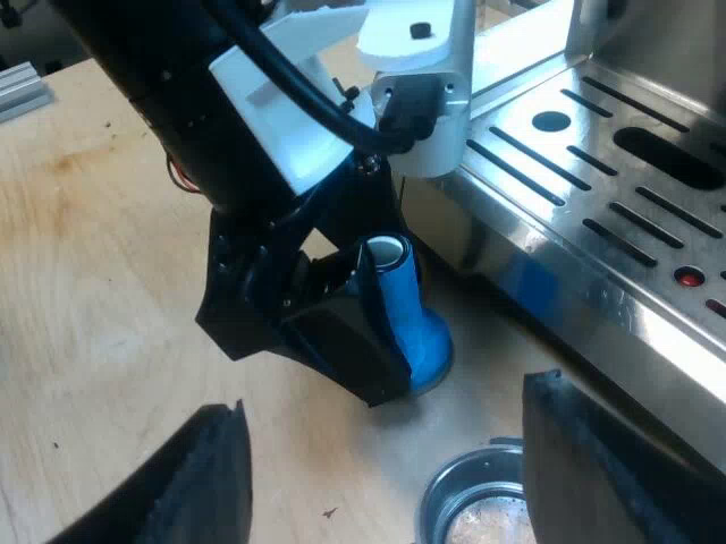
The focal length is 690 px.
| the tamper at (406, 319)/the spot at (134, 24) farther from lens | tamper at (406, 319) |
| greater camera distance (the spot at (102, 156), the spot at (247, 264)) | spot at (102, 156) |
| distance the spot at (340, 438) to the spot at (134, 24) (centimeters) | 18.5 |
